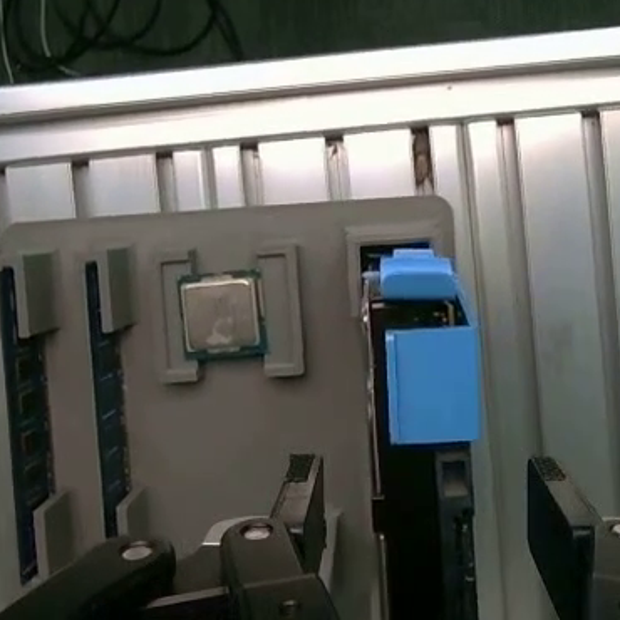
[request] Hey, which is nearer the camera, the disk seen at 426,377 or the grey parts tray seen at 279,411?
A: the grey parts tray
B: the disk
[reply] B
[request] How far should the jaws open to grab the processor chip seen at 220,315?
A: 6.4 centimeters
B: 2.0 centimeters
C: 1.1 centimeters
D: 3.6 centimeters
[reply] D
